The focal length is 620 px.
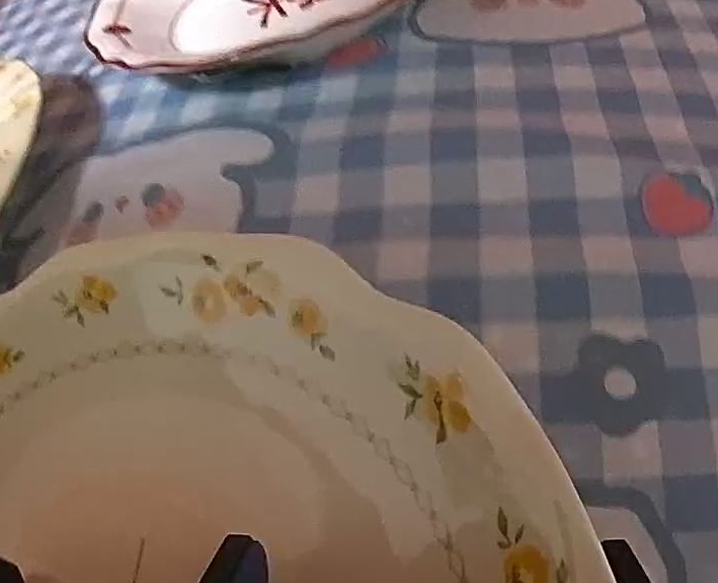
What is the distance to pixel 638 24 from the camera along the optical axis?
228 mm

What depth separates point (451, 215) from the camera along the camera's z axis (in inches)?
7.34

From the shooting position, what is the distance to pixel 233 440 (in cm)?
13.4

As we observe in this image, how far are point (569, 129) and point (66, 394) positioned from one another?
0.174 metres

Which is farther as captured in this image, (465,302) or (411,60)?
(411,60)

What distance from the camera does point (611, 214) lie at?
176 millimetres

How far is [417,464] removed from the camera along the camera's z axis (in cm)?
11.2

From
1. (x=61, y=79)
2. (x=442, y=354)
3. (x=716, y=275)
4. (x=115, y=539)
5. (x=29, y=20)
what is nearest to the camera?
(x=442, y=354)

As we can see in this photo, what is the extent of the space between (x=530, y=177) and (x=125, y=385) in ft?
0.433

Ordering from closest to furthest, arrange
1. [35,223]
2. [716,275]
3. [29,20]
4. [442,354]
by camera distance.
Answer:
[442,354], [716,275], [35,223], [29,20]

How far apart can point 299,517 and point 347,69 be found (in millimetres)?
178

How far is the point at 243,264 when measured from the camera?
0.446 ft

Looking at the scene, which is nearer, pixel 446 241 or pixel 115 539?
pixel 115 539

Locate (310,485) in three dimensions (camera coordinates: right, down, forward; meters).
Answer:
(-0.010, 0.040, 0.125)

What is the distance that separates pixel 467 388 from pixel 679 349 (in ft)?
0.254

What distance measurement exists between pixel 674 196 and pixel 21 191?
25.8cm

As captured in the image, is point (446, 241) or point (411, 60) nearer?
point (446, 241)

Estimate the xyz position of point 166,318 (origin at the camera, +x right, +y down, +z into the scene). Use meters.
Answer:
(-0.045, 0.005, 0.142)

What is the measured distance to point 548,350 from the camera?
0.511ft

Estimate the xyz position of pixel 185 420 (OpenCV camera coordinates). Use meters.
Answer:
(-0.041, 0.029, 0.139)

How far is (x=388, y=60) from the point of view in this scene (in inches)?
9.34

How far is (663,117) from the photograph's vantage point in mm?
195
